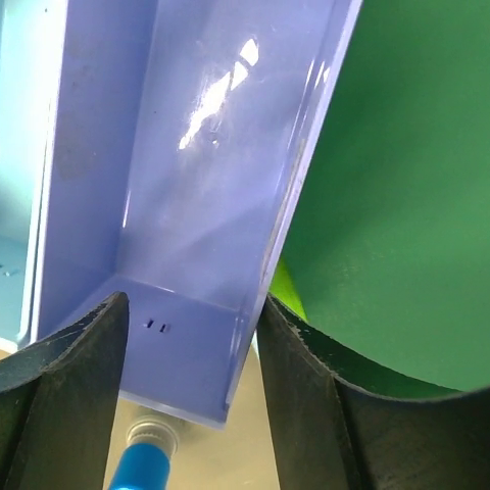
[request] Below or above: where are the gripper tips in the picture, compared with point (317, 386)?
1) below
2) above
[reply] 2)
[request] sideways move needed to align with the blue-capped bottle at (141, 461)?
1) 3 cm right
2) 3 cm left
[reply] 2)
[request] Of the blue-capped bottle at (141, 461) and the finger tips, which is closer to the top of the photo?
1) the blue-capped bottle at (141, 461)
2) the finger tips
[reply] 2)
